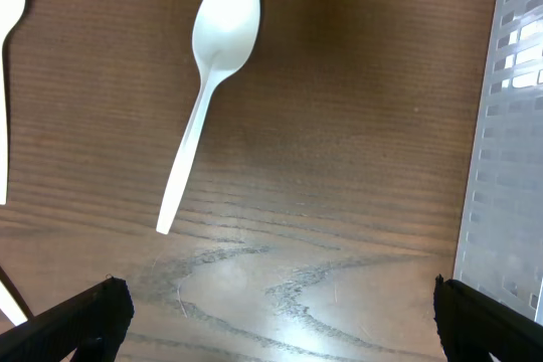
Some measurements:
(1) Up or down in my own frame, to aim at the spoon at <226, 25>? Format: JSON
Solution: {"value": "up"}
(2) After going 7 cm forward, am I still short of the spoon at <226, 25>? Format: JSON
Solution: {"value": true}
(3) Side of the spoon at <226, 25> with respect to the end effector: left or right? Format: JSON
Solution: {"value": "left"}
